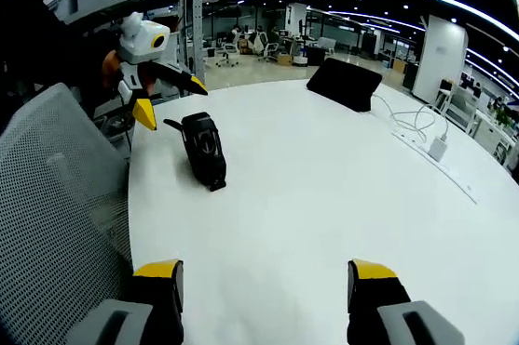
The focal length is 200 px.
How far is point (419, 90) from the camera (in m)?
3.629
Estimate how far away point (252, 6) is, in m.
4.415
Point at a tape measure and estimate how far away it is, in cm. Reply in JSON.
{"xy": [202, 148], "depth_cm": 24.7}
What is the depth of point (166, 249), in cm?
19.6
